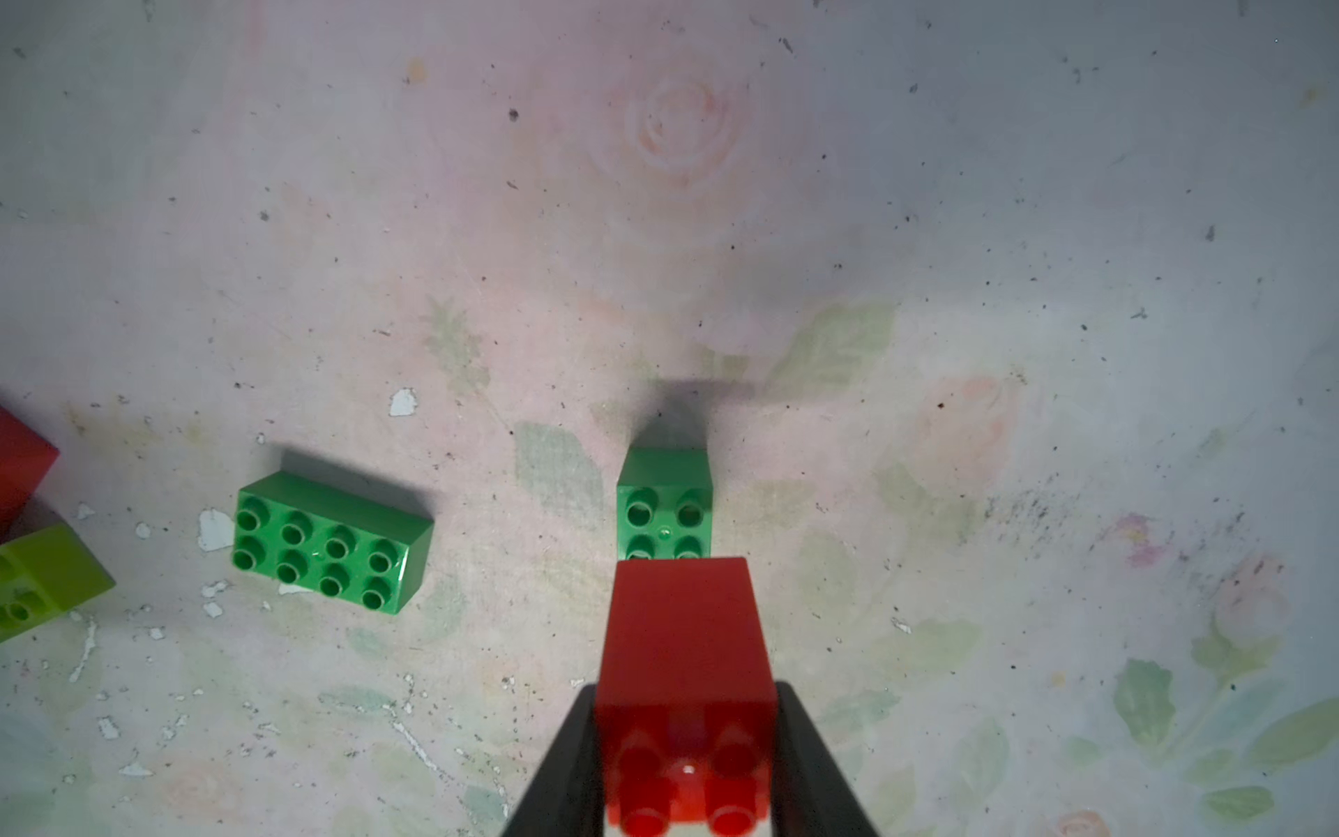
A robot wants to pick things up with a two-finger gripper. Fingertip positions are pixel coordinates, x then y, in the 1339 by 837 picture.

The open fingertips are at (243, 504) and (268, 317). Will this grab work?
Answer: No

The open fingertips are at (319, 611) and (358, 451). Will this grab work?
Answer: Yes

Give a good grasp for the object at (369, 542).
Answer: [[321, 612], [357, 450]]

